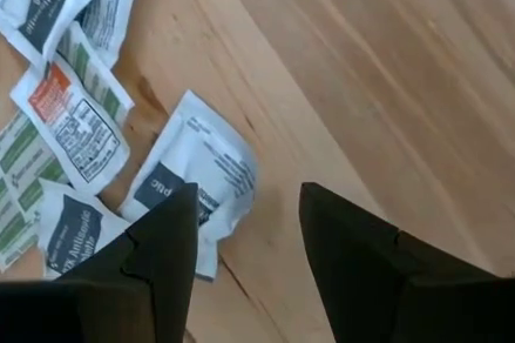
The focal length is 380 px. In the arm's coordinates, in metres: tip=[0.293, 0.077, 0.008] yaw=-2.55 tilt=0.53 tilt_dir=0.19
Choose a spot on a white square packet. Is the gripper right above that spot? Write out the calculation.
White square packet: pixel (195, 174)
Going straight down, the gripper lands at: (276, 179)
Offset right in the picture ≈ -0.029 m
Offset up in the picture ≈ -0.001 m
Picture right, in the arm's axes = (cos(yaw), sin(yaw)) = (cos(-2.55), sin(-2.55)) = (-0.830, -0.558)
Picture up, in the arm's axes = (-sin(yaw), cos(yaw)) = (0.558, -0.830)
Move = offset right · picture right + offset up · picture up = -0.029 · (-0.830, -0.558) + (-0.001) · (0.558, -0.830) = (0.024, 0.017) m
Goal = tip + move = (0.293, 0.077) + (0.024, 0.017) = (0.317, 0.094) m
Distance to move = √(0.024² + 0.017²) = 0.029 m
Lined up (within 0.02 m)? 0.029 ≥ 0.02, so no
